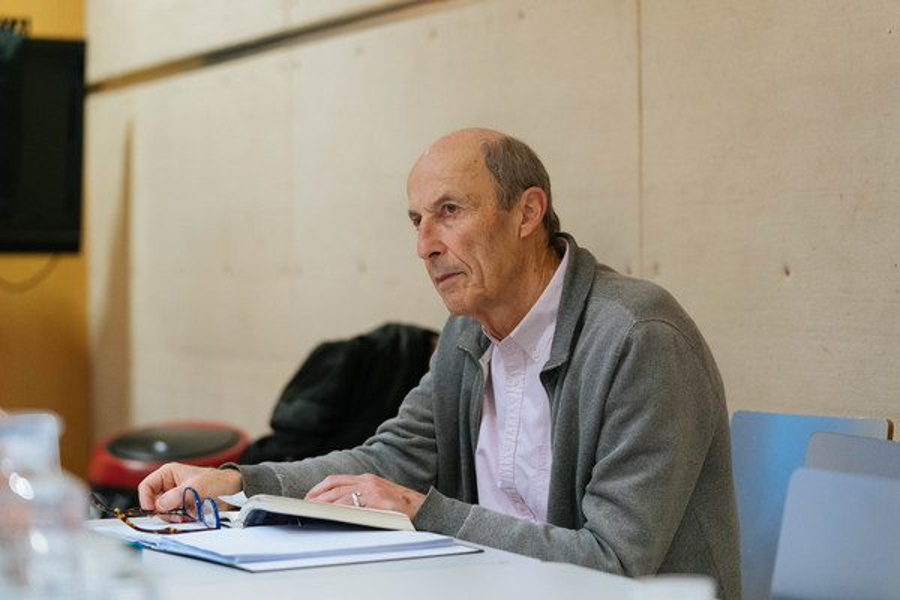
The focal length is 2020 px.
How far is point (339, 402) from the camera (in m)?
3.91
